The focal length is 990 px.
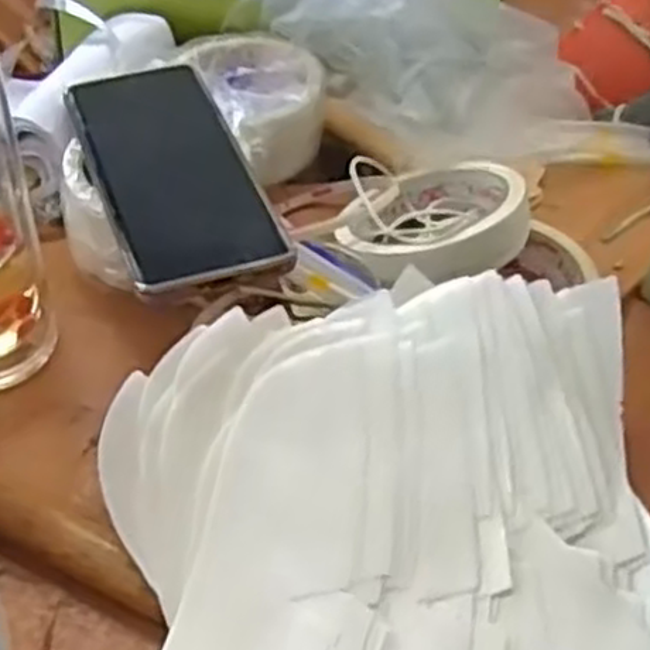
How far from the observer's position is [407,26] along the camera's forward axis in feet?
1.688

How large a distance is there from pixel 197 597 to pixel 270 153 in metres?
0.259

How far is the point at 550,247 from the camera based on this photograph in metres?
0.519

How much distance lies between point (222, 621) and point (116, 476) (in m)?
0.071

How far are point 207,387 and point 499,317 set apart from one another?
13.0 centimetres

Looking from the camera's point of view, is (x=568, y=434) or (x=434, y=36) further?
(x=434, y=36)

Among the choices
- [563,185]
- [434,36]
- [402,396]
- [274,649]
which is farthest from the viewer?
[563,185]

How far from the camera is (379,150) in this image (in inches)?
23.13

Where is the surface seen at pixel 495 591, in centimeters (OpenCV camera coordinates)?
(6.4, 10.2, 38.4)

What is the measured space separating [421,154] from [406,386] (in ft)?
0.603

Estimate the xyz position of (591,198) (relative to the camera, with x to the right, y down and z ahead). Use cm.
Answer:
(14.8, -7.1, 57.5)

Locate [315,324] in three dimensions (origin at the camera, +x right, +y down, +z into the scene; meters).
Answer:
(-0.004, 0.000, 0.436)

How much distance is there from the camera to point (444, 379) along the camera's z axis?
0.424 metres

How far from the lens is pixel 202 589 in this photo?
1.225ft

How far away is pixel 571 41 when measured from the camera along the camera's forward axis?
2.189ft

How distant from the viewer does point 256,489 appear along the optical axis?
1.290 ft

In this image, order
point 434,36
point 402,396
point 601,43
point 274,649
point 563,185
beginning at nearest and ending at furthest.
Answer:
point 274,649 < point 402,396 < point 434,36 < point 563,185 < point 601,43

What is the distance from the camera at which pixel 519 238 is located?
0.493 m

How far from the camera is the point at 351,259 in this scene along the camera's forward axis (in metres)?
0.495

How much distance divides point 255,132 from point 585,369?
21.2 centimetres

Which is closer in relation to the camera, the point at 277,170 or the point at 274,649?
the point at 274,649

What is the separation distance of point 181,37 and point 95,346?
22.5 cm

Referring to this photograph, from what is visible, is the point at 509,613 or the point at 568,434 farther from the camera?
the point at 568,434
